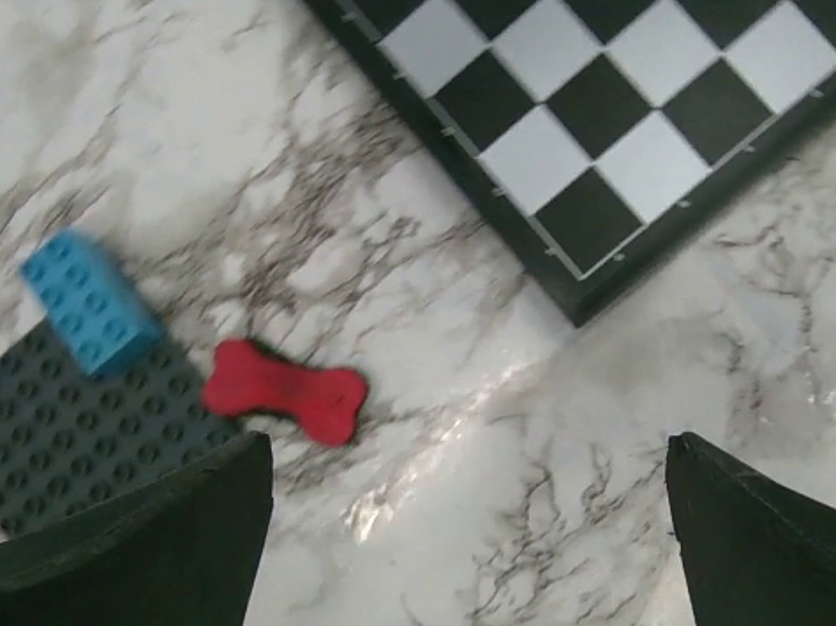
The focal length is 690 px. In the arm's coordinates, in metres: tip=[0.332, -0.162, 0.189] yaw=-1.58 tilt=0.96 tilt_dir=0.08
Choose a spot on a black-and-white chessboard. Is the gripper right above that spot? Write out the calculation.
Black-and-white chessboard: at (602, 83)
Spot straight below the gripper: (533, 434)
Offset right in the picture ≈ 0.033 m
Offset up in the picture ≈ 0.151 m
Picture right, in the arm's axes = (cos(yaw), sin(yaw)) = (cos(-1.58), sin(-1.58)) = (-0.009, -1.000)
Picture up, in the arm's axes = (-sin(yaw), cos(yaw)) = (1.000, -0.009)
Move = offset right × picture right + offset up × picture up = 0.033 × (-0.009, -1.000) + 0.151 × (1.000, -0.009) = (0.151, -0.034) m
New position = tip + move = (0.332, -0.162) + (0.151, -0.034) = (0.483, -0.196) m
Length of the move = √(0.151² + (-0.034)²) = 0.155 m
Lined up (within 0.02 m)? 0.155 ≥ 0.02, so no
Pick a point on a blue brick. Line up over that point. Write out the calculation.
Blue brick: at (99, 316)
Spot straight below the gripper: (533, 434)
Offset right in the picture ≈ -0.198 m
Offset up in the picture ≈ 0.054 m
Picture right, in the arm's axes = (cos(yaw), sin(yaw)) = (cos(-1.58), sin(-1.58)) = (-0.009, -1.000)
Picture up, in the arm's axes = (-sin(yaw), cos(yaw)) = (1.000, -0.009)
Move = offset right × picture right + offset up × picture up = -0.198 × (-0.009, -1.000) + 0.054 × (1.000, -0.009) = (0.056, 0.198) m
New position = tip + move = (0.332, -0.162) + (0.056, 0.198) = (0.388, 0.036) m
Length of the move = √(0.056² + 0.198²) = 0.206 m
Lined up already (within 0.02 m)? 0.206 ≥ 0.02, so no
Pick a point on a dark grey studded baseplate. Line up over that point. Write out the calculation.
Dark grey studded baseplate: at (48, 439)
Spot straight below the gripper: (533, 434)
Offset right in the picture ≈ -0.240 m
Offset up in the picture ≈ -0.003 m
Picture right, in the arm's axes = (cos(yaw), sin(yaw)) = (cos(-1.58), sin(-1.58)) = (-0.009, -1.000)
Picture up, in the arm's axes = (-sin(yaw), cos(yaw)) = (1.000, -0.009)
Move = offset right × picture right + offset up × picture up = -0.240 × (-0.009, -1.000) + (-0.003) × (1.000, -0.009) = (-0.001, 0.240) m
New position = tip + move = (0.332, -0.162) + (-0.001, 0.240) = (0.331, 0.078) m
Length of the move = √((-0.001)² + 0.240²) = 0.240 m
Lined up already (within 0.02 m)? 0.240 ≥ 0.02, so no
